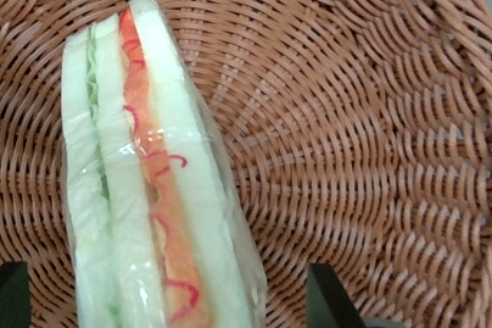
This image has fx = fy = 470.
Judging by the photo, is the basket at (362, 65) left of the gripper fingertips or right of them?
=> right
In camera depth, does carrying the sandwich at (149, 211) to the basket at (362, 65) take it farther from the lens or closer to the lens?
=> farther
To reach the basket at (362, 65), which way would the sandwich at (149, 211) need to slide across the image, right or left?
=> right
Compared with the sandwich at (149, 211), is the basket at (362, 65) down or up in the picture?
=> up
